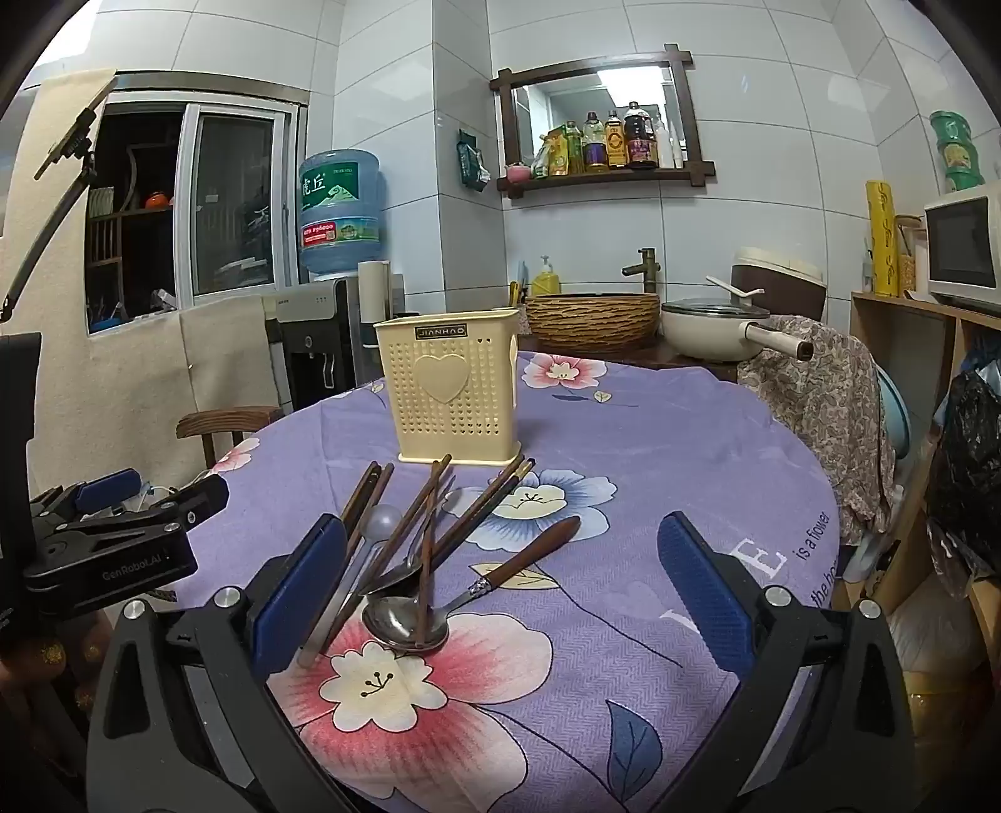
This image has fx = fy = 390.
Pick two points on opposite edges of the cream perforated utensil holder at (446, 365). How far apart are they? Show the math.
Actual size: about 13.4 cm
Edge pixels: (389, 396), (515, 386)
Size in the image = sqrt((515 - 389)^2 + (396 - 386)^2) = 126 px
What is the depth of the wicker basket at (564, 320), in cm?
97.1
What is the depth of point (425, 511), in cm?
31.8
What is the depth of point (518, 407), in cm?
57.5
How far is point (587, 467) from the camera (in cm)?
37.3
